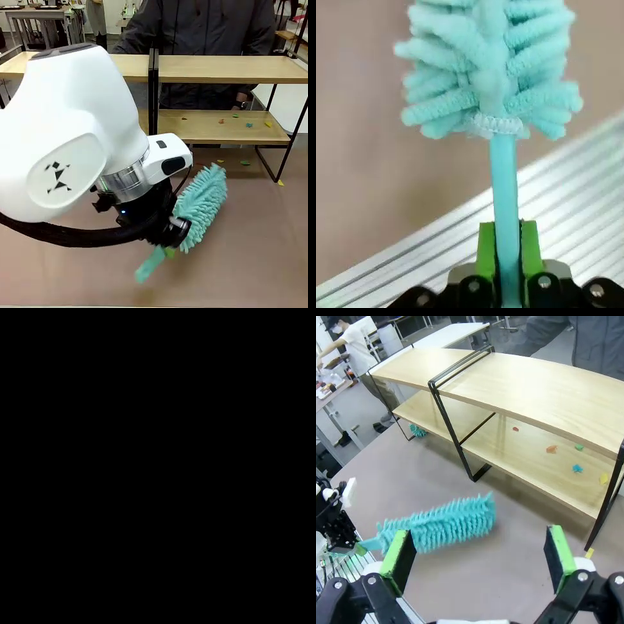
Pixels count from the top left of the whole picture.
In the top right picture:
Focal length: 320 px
lens-to-point at (495,266) distance (metres): 0.120
the point at (584,60) distance from lens (metres): 0.302
real distance the duster at pixel (491,37) to the point at (387,136) (metres): 0.200
the point at (584,60) distance from the point at (432,108) (metres): 0.246
range to the duster at pixel (491,37) (metres): 0.100
the point at (573,118) z-depth (metres): 0.312
